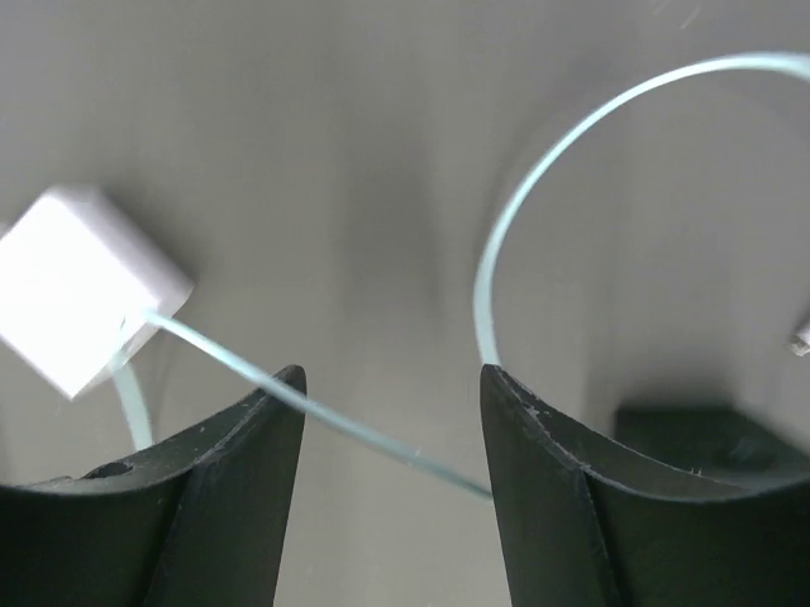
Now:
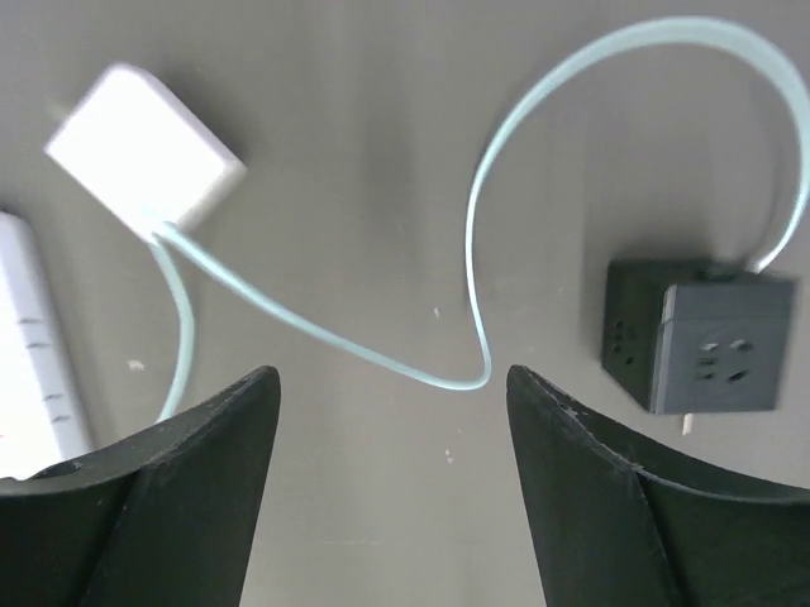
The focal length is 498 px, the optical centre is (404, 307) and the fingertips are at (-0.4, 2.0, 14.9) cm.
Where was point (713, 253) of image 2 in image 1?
[735, 397]
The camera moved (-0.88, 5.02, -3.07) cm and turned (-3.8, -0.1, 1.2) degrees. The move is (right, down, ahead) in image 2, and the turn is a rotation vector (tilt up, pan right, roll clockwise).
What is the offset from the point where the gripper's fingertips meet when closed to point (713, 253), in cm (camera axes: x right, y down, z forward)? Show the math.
Same point in image 1: (735, 397)
Lens distortion: small
Corrected for the turn = (735, 397) rotated by (3.8, 0.1, -1.2) degrees = (735, 356)
Disparity in y = 356 - 253 = 103 px
Pixels from centre = 356 - 307 = 49 px
Depth = (focal length * move down - pixels from centre * move ahead) / disparity = (498 * 5.02 - 49 * (-3.07)) / 103 = (2499.96 - (-150.43)) / 103 = 2650.39 / 103 = 25.7 cm
Right of the camera ≈ 16.1 cm
Down from the camera ≈ -2.8 cm
Offset = (right, down, depth) - fingertips = (16.1, -2.8, 25.7) - (-0.4, 2.0, 14.9) = (16.5, -4.8, 10.8) cm
Between the fingers? no
